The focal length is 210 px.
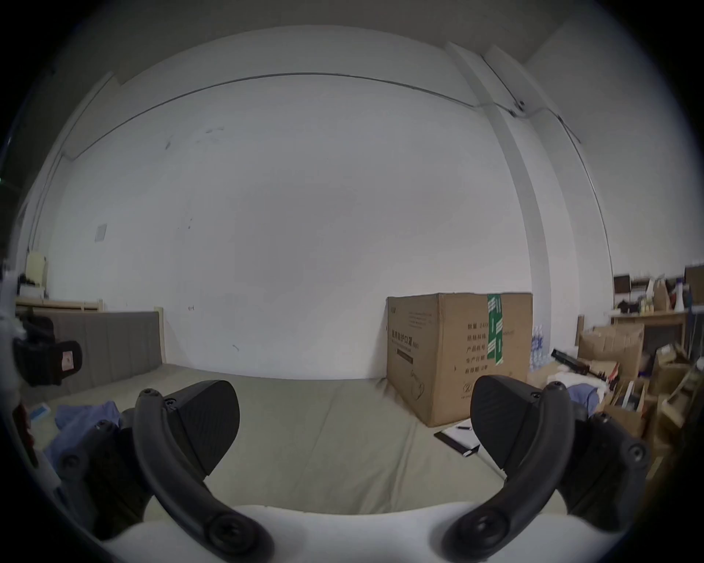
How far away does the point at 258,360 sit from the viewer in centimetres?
111.2

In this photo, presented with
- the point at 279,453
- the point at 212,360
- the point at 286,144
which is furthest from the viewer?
the point at 286,144

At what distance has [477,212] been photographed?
142.8 cm

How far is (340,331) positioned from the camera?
1.201 m

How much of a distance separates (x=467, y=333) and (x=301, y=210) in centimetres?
113.0

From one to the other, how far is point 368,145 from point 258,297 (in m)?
1.325

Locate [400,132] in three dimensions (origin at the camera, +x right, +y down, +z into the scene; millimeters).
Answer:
(401, -1225, 1404)

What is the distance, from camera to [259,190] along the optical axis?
1214mm

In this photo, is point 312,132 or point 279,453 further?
point 312,132

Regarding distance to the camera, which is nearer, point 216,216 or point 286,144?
point 216,216

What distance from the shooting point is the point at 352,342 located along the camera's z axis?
120.5cm

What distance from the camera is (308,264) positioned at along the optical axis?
1.215 metres

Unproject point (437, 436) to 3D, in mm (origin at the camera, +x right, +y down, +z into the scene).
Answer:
(286, 517, 533)

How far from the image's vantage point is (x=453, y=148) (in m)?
1.468

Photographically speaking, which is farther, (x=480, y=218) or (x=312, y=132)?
(x=480, y=218)

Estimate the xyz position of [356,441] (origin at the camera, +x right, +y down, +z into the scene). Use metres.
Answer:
(0.015, 0.512, 0.540)

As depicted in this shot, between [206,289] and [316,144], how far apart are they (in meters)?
1.254

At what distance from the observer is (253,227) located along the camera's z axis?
1.187 metres

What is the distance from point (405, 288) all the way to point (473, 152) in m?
1.511

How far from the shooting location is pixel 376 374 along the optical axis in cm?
120.2

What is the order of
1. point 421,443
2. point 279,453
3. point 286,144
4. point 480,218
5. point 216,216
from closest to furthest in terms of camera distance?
1. point 279,453
2. point 421,443
3. point 216,216
4. point 286,144
5. point 480,218

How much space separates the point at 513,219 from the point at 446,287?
42.30 inches

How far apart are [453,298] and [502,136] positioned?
231.0 cm
